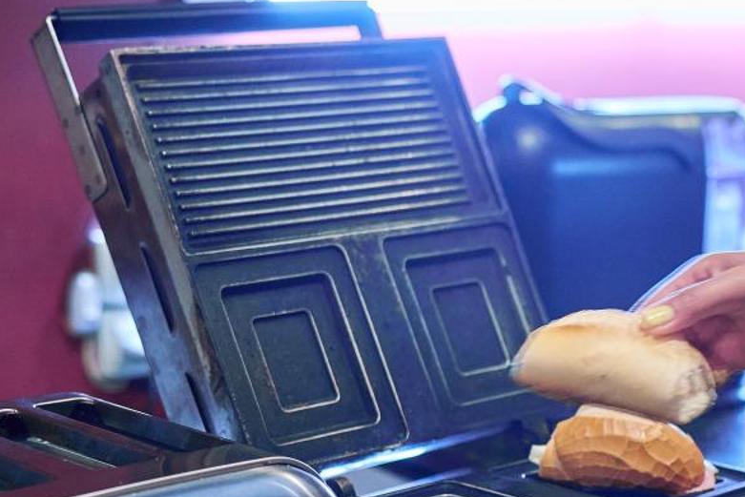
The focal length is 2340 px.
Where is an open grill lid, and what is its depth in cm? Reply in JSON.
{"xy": [307, 238], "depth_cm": 136.8}
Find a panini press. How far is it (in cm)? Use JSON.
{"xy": [406, 356], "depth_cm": 139.3}
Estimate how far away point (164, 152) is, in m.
1.32
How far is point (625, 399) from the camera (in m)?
1.29
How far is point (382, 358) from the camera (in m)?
1.38
